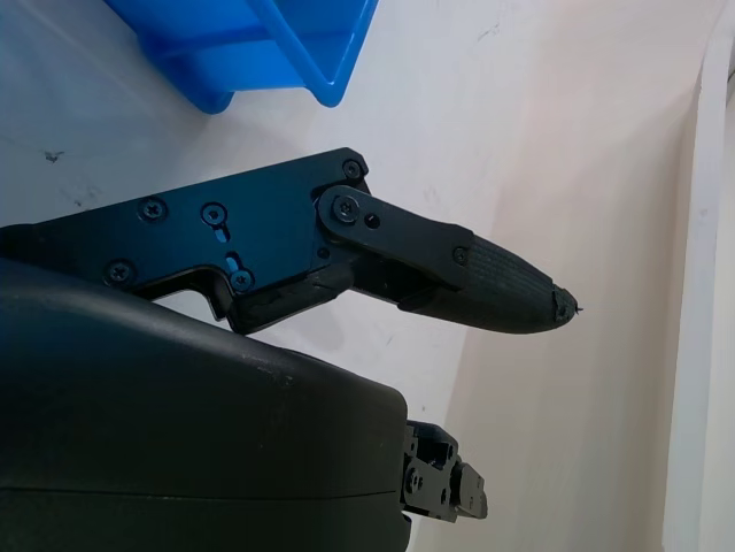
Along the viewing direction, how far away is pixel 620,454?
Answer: Its depth is about 59.4 cm.
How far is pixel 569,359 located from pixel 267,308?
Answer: It comes to 64.5 cm.
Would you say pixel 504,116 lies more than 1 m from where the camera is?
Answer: No.
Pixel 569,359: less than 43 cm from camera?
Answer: No.
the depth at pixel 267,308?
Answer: I'd say 8.1 cm.
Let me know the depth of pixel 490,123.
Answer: Maybe 58.2 cm.
